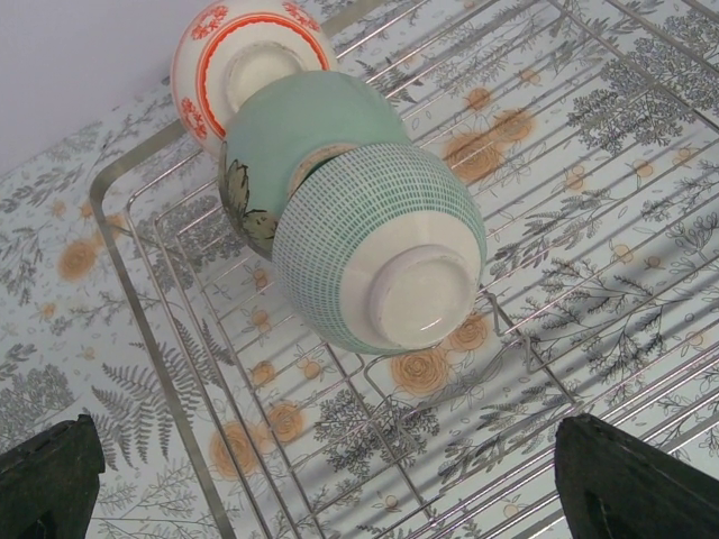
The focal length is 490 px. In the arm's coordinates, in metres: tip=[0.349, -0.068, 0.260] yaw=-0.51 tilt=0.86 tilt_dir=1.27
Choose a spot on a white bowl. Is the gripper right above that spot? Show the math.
White bowl: at (255, 42)
Where the gripper would land: (415, 464)
Gap right in the picture: about -0.061 m
Gap up in the picture: about 0.222 m
Picture right, in the arm's axes = (cos(yaw), sin(yaw)) = (cos(-0.51), sin(-0.51)) = (0.873, -0.488)
Picture up, in the arm's axes = (-sin(yaw), cos(yaw)) = (0.488, 0.873)
Move = gap right * picture right + gap up * picture up = -0.061 * (0.873, -0.488) + 0.222 * (0.488, 0.873) = (0.055, 0.224) m
Goal = tip + move = (0.349, -0.068) + (0.055, 0.224) = (0.404, 0.156) m
Distance to move = sqrt(0.055^2 + 0.224^2) = 0.231 m
Lined up (within 0.02 m)? 0.231 >= 0.02, so no
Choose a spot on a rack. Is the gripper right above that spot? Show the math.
Rack: at (437, 446)
Where the gripper would land: (415, 464)
Gap right in the picture: about 0.016 m
Gap up in the picture: about 0.011 m
Picture right, in the arm's axes = (cos(yaw), sin(yaw)) = (cos(-0.51), sin(-0.51)) = (0.873, -0.488)
Picture up, in the arm's axes = (-sin(yaw), cos(yaw)) = (0.488, 0.873)
Move = gap right * picture right + gap up * picture up = 0.016 * (0.873, -0.488) + 0.011 * (0.488, 0.873) = (0.019, 0.002) m
Goal = tip + move = (0.349, -0.068) + (0.019, 0.002) = (0.368, -0.066) m
Distance to move = sqrt(0.019^2 + 0.002^2) = 0.019 m
Lined up (within 0.02 m)? 0.019 < 0.02, so yes
